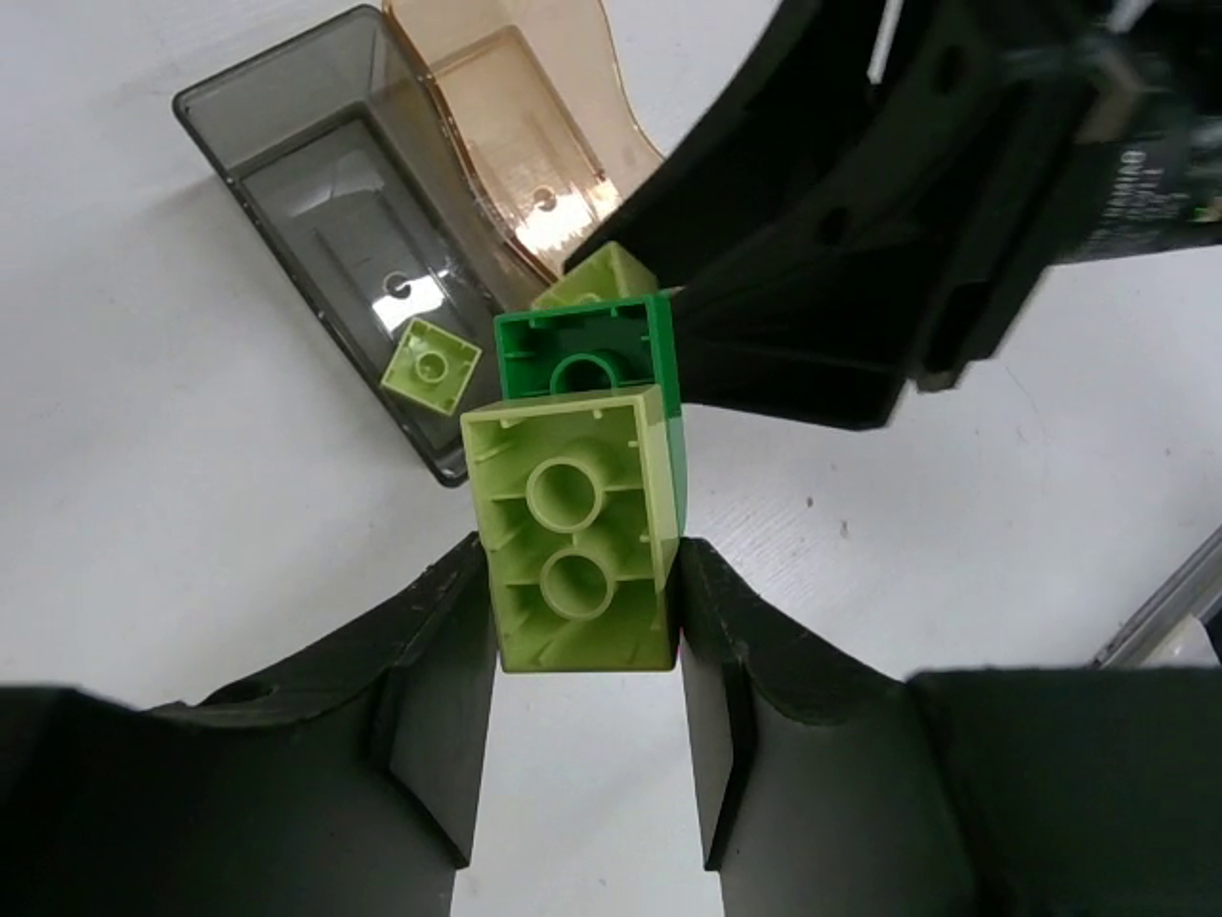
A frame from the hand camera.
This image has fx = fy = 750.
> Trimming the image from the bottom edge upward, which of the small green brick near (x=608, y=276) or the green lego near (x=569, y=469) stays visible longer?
the small green brick
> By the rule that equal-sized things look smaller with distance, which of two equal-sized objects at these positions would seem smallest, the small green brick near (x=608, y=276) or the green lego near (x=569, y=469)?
the small green brick
